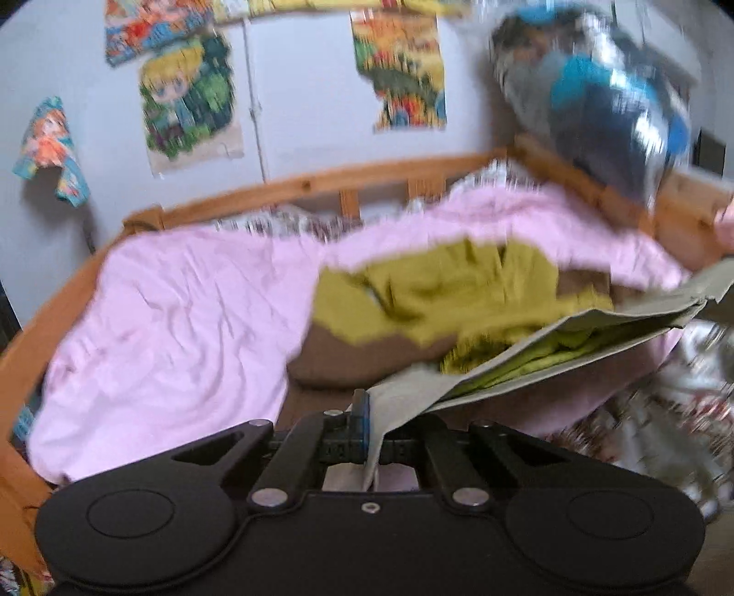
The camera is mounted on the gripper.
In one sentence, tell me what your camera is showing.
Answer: A black gripper holds the edge of a greyish-beige cloth in front of a wooden-framed bed with pink bedding and a yellow-green and brown garment on it, with colourful pictures on the wall behind.
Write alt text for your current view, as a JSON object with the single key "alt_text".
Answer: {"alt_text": "A black gripper pinching a piece of fabric over a bed with pink bedding, with cartoon pictures on a white wall and a shiny balloon-like object in the corner."}
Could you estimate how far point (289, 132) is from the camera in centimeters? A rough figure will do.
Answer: Around 80 centimeters.
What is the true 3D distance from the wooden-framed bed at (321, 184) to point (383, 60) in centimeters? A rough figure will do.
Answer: Around 41 centimeters.
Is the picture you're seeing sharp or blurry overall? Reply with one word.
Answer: Blurry
